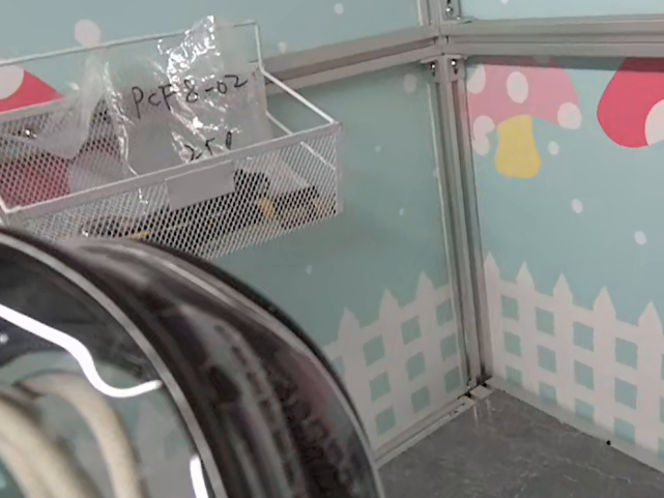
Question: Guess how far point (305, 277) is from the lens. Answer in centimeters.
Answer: 80.3 centimeters

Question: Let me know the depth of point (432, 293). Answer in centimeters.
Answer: 90.8 centimeters

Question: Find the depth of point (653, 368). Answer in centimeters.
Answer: 70.7 centimeters

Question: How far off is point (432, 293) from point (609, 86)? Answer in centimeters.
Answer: 34.8 centimeters

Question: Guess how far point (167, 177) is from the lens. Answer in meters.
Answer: 0.540 meters

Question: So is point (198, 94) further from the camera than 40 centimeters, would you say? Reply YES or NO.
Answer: YES

